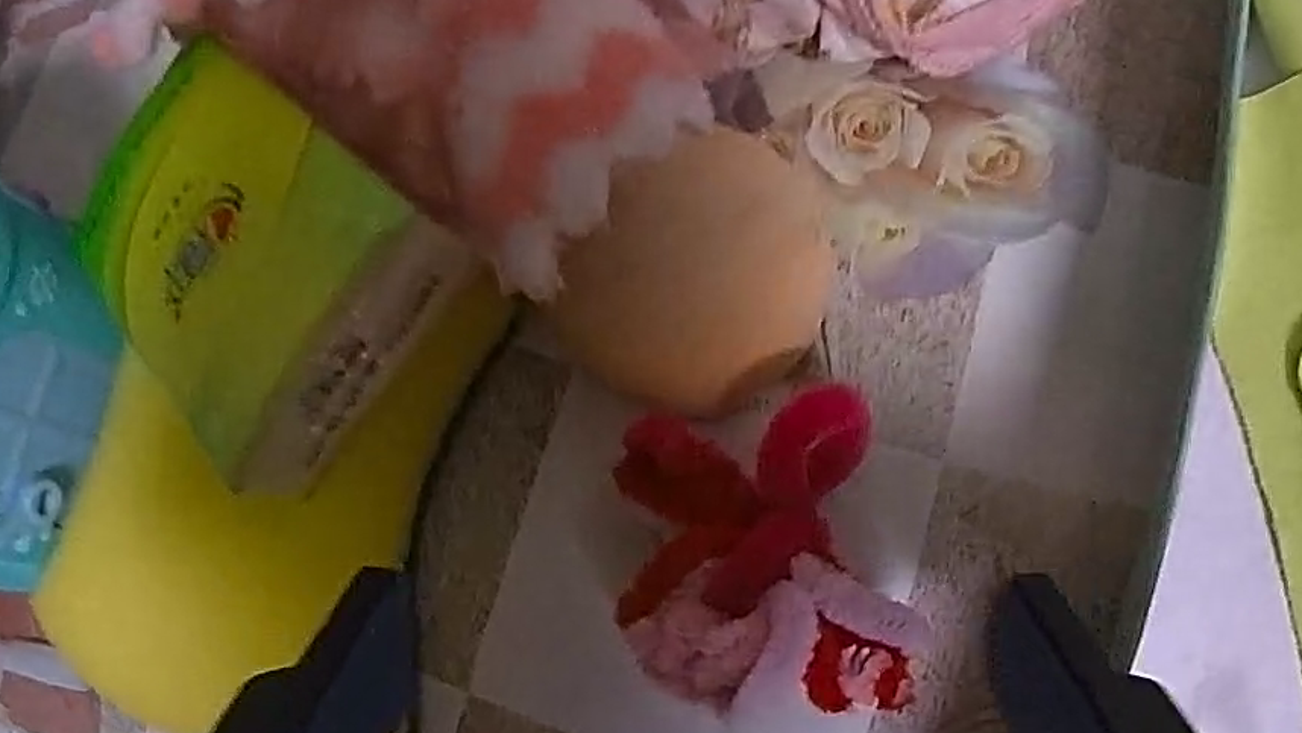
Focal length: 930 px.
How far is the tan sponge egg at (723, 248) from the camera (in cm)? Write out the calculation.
Actual size: about 4.9 cm
Edge pixels: (625, 396), (783, 159)
Size in the image = sqrt((783 - 625)^2 + (396 - 159)^2) = 285 px
Distance = focal length * actual size / size in the image = 930 * 4.9 / 285 = 16.0 cm
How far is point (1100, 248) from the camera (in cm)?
15.6
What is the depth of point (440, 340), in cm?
14.5
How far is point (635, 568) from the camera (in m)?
0.15
